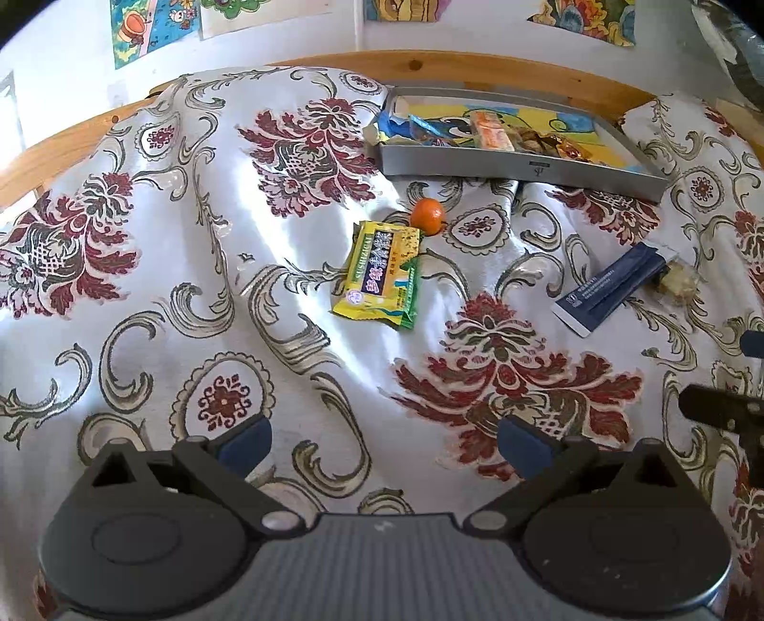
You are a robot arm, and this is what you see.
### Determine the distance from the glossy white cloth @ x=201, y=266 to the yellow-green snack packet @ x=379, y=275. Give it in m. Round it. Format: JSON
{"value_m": 0.14}

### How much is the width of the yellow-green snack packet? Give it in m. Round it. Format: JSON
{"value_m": 0.05}

